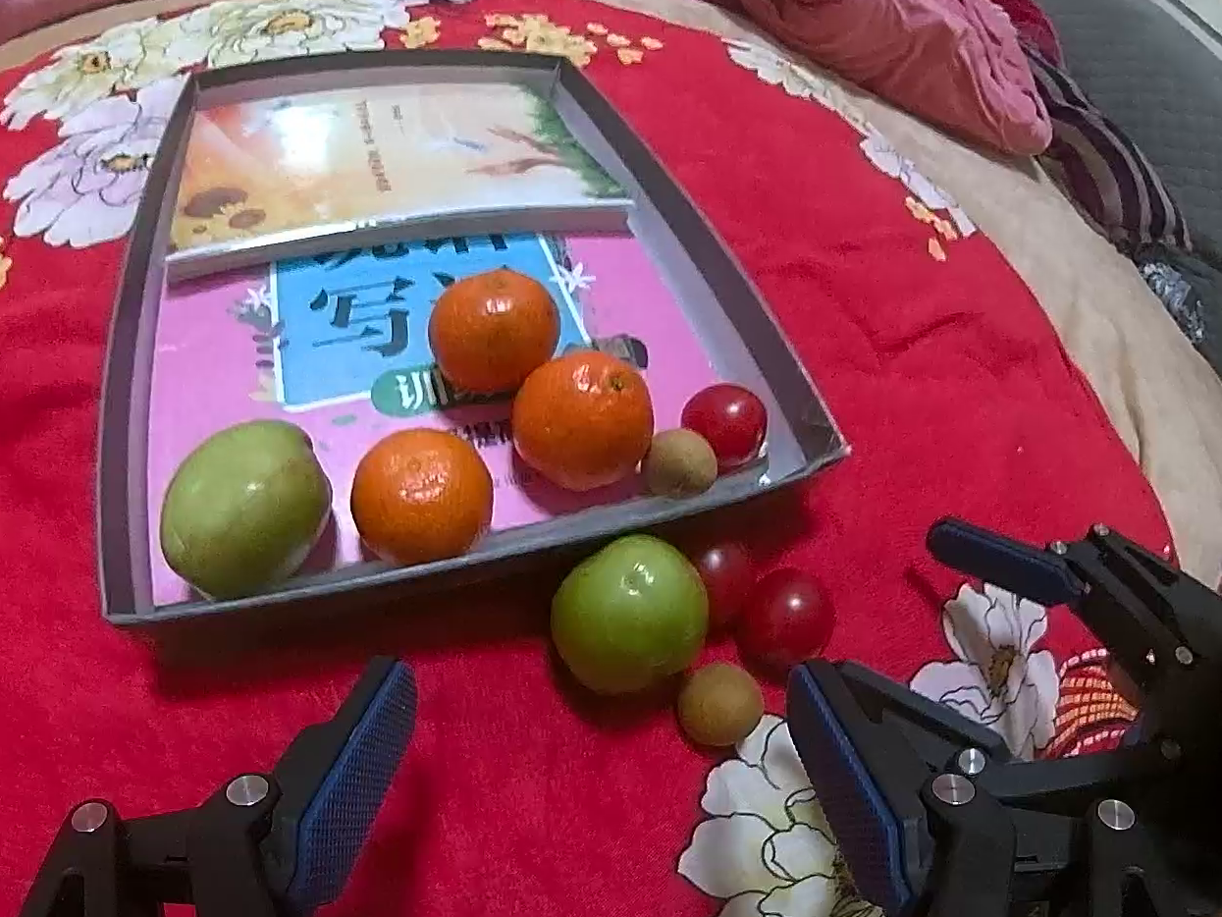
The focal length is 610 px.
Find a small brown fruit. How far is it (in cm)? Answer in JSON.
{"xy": [719, 704], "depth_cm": 16.7}
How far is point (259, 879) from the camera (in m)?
0.056
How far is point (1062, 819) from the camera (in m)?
0.066
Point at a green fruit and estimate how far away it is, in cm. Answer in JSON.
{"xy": [245, 510], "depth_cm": 12.2}
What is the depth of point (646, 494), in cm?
19.8
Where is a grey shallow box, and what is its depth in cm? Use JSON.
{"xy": [709, 284], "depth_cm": 24.4}
